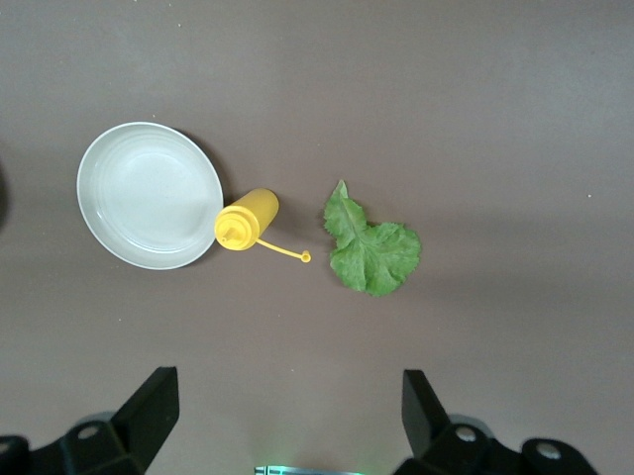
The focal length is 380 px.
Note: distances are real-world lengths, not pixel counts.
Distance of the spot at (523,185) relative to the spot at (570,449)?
472 mm
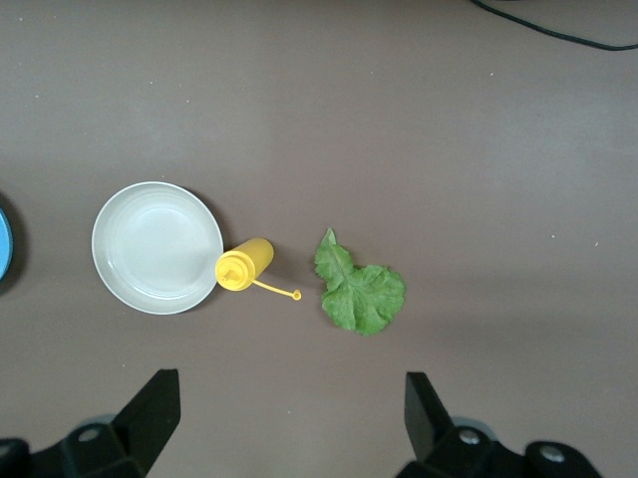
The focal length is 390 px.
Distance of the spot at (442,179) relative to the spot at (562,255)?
213 mm
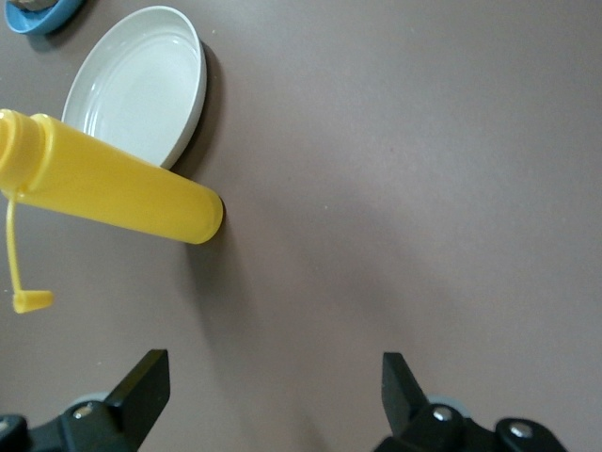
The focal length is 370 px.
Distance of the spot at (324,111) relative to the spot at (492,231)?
143 mm
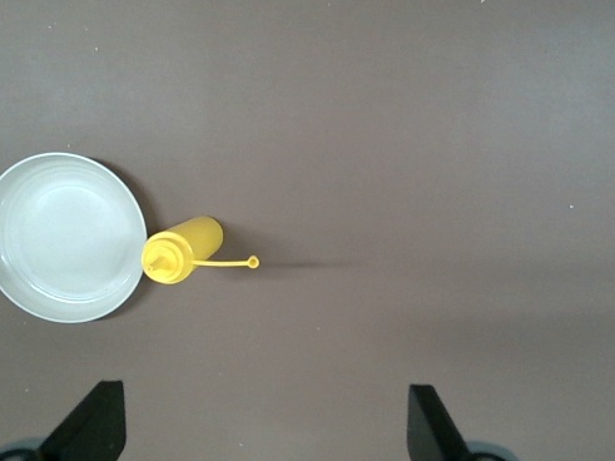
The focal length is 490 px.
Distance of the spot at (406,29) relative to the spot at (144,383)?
521 mm
